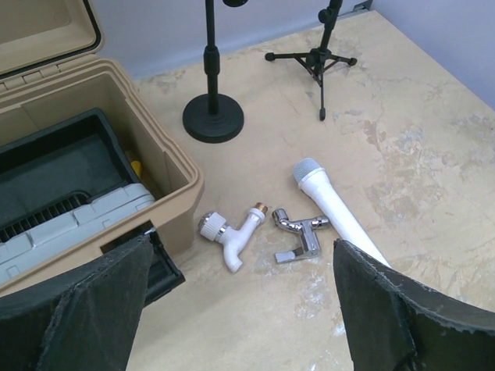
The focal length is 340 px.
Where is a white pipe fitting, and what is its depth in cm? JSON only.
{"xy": [215, 230], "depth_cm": 47.1}
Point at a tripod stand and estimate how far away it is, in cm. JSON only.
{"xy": [312, 58], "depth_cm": 64.5}
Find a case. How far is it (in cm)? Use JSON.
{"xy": [18, 76], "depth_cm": 38.2}
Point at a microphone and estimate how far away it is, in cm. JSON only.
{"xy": [310, 175], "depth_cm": 51.6}
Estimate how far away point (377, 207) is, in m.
0.553
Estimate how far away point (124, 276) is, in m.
0.114
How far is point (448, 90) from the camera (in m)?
0.720
